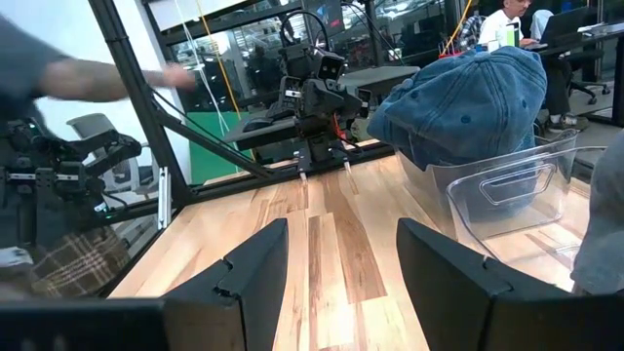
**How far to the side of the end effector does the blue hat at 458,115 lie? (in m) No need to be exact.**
0.15 to the right

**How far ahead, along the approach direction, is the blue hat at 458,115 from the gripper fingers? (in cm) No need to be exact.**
26

